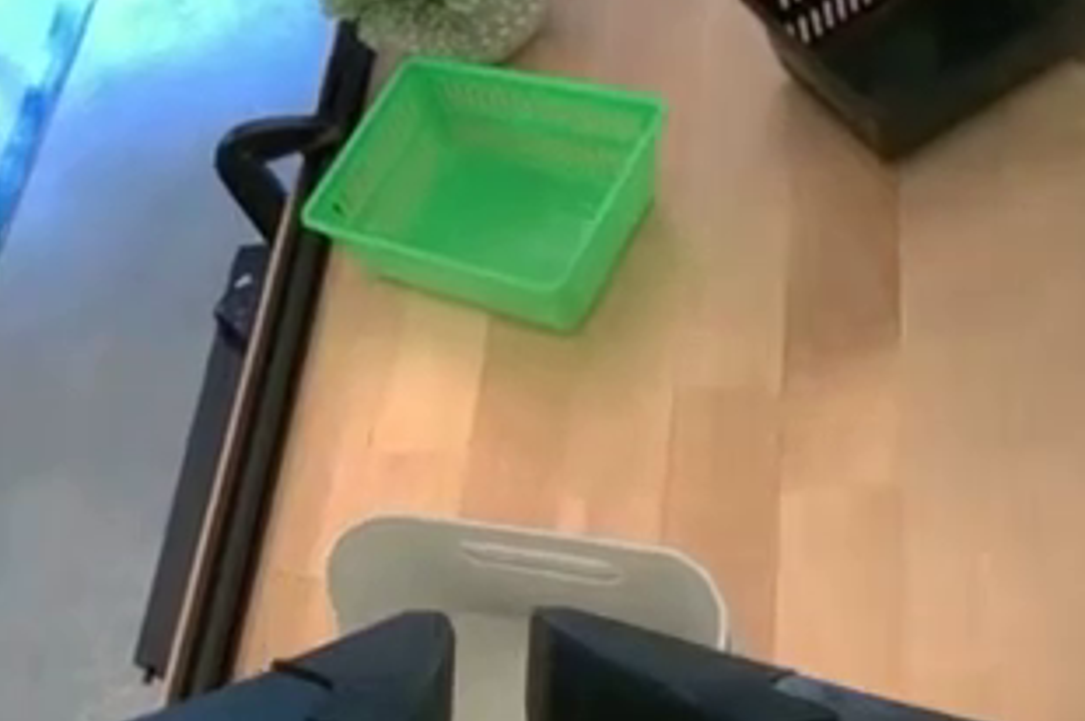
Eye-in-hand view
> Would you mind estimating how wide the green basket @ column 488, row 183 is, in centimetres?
15.9 centimetres
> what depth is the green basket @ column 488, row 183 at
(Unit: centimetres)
62.5 centimetres
